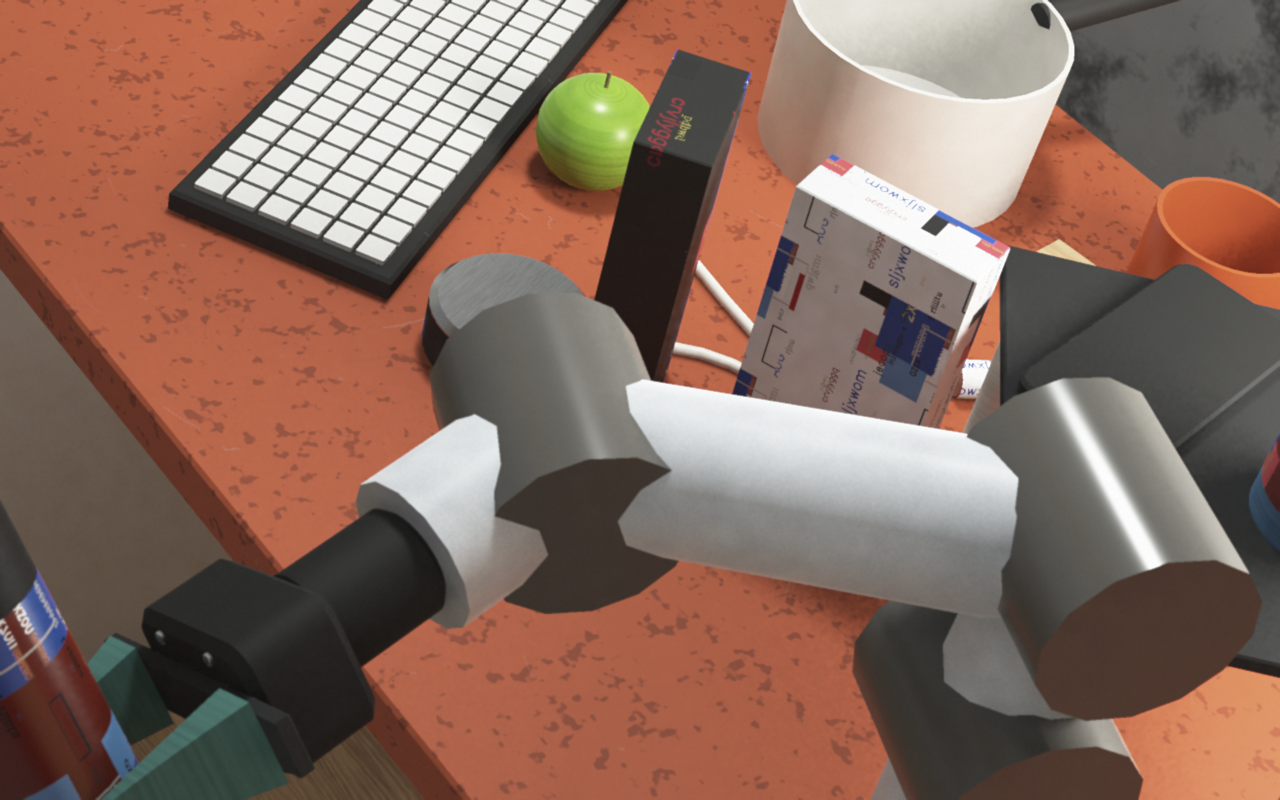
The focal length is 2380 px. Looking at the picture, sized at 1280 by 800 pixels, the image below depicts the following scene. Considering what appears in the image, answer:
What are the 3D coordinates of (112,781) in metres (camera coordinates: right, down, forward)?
(-0.163, 0.118, 0.735)

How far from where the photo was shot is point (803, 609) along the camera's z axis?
3.729 ft

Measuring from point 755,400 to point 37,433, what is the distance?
1.14m

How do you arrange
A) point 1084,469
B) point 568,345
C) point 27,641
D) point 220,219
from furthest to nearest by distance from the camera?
point 220,219, point 568,345, point 1084,469, point 27,641

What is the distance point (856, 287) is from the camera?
108.3cm

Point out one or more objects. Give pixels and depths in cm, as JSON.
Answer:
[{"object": "phone", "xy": [1174, 350], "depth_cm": 106.2}, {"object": "pot", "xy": [915, 126], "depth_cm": 133.2}]

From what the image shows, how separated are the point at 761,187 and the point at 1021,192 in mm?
168

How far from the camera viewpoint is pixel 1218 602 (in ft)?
2.53

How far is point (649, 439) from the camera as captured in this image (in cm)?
81.9

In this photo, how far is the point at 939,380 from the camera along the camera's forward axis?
1.08 meters

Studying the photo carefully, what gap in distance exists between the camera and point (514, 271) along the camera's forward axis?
1.23 metres

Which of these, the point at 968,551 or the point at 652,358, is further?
the point at 652,358

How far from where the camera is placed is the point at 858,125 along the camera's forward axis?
134.4cm

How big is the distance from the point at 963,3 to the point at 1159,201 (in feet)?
0.73

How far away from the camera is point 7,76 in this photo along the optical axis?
1.32m

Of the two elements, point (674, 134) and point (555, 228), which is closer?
point (674, 134)

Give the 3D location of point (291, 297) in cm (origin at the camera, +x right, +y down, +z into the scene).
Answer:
(-18.0, -5.3, 122.9)

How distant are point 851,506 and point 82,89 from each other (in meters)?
0.68
